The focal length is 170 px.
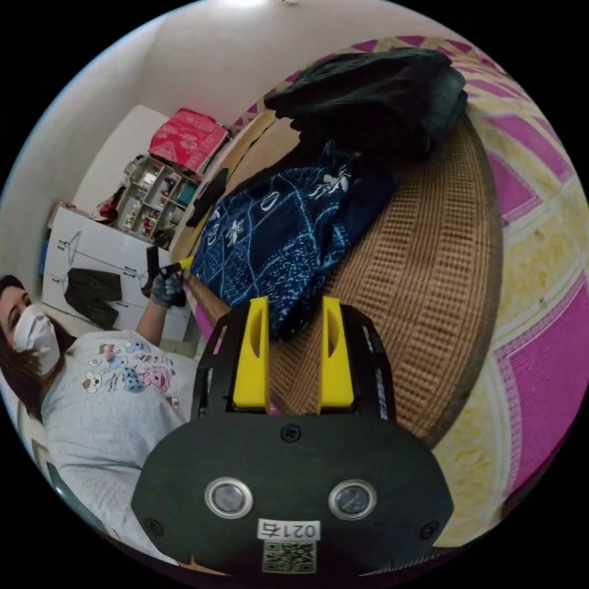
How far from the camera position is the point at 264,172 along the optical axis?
1.306ft

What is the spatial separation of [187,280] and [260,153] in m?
0.60

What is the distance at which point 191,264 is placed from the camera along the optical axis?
25.07 inches

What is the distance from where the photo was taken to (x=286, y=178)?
31.1cm

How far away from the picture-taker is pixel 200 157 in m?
1.77

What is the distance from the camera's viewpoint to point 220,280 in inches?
15.22

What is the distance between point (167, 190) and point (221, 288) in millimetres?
2872

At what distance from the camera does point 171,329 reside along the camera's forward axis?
2323mm

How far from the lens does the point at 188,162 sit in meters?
1.72

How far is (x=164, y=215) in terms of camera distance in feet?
6.62

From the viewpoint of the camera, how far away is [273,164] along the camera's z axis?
401 millimetres

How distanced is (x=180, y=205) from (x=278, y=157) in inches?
103.91

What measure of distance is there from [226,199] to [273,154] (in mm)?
218

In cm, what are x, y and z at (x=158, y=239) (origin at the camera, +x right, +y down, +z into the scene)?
(-182.4, -77.5, 179.7)

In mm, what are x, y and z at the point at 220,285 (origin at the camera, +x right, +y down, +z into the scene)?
(-176, -29, 381)

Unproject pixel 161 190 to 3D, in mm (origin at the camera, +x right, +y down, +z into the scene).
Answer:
(-2059, -1643, 1866)
